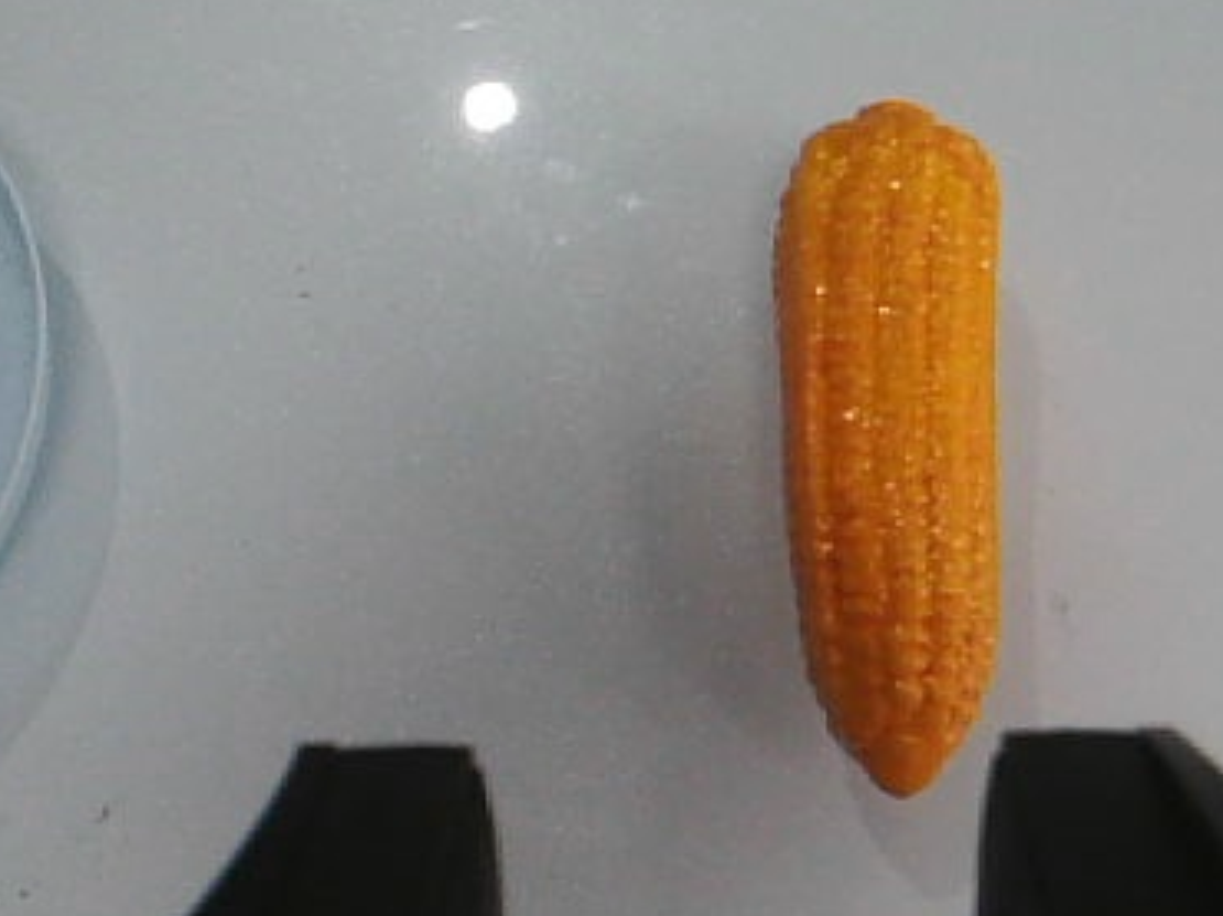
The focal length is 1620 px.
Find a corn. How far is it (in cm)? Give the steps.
Location: (890, 200)
Opposite edges: (886, 104), (891, 791)
Span in pixels = sqrt((891 - 886)^2 + (791 - 104)^2) = 687 px
Real span ≈ 13.6 cm
Depth = focal length * real span / span in pixels = 1620 * 13.6 / 687 = 32.1 cm
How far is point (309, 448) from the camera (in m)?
0.36
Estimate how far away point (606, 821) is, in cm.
32.8
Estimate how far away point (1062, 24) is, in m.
0.38
